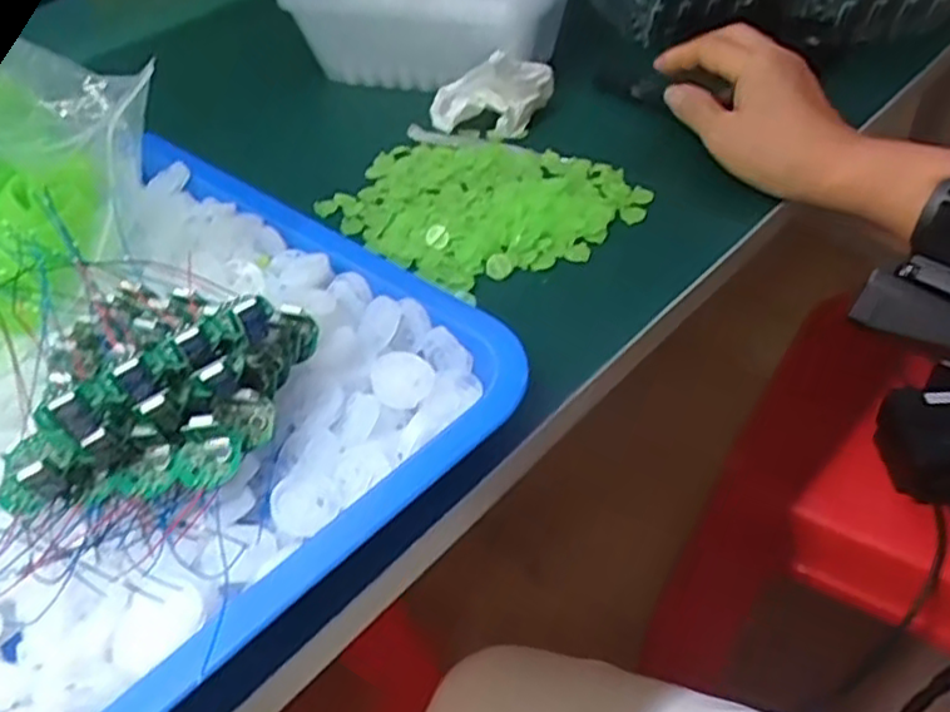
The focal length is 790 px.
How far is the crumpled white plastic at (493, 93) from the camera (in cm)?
53.2
